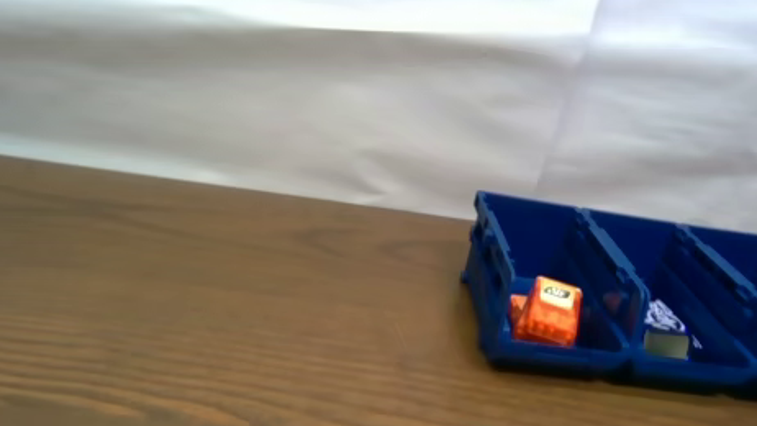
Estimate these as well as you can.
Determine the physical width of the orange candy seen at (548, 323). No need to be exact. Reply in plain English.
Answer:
I'd say 40 millimetres.
